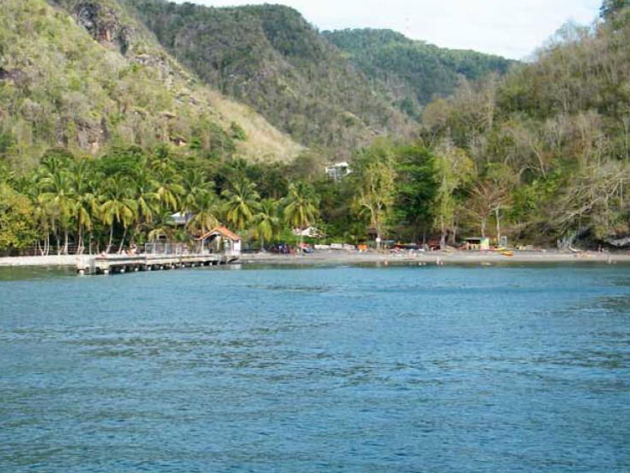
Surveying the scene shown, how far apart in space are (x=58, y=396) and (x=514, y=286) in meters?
45.2

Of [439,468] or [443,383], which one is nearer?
[439,468]

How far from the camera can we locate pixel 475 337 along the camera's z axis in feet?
129

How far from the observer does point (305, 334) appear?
131ft

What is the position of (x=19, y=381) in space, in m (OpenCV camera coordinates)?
(-9.60, 4.71, 28.35)

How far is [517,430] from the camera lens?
2313cm

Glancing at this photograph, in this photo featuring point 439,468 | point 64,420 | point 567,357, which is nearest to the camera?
point 439,468

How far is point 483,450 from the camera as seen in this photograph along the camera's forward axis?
840 inches

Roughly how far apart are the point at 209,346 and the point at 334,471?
17428mm

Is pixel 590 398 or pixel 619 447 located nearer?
pixel 619 447

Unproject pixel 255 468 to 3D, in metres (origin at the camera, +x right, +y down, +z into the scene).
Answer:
(-1.32, 5.13, 19.69)

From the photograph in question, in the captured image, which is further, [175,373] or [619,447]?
[175,373]

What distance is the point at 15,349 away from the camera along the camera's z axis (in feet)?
114

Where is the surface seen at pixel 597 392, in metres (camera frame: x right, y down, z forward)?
(8.59, 4.75, 27.60)

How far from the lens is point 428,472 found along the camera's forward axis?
19585 mm

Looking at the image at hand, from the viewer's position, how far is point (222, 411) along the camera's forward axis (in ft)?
81.1

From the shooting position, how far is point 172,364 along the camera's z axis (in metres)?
31.8

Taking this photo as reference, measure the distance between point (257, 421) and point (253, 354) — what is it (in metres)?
10.6

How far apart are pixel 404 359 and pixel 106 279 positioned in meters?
46.9

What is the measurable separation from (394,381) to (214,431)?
8.21 meters

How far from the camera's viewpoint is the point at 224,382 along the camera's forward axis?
28683 millimetres

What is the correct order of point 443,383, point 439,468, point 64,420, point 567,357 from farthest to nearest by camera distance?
point 567,357 > point 443,383 > point 64,420 > point 439,468

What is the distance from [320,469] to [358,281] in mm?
53039
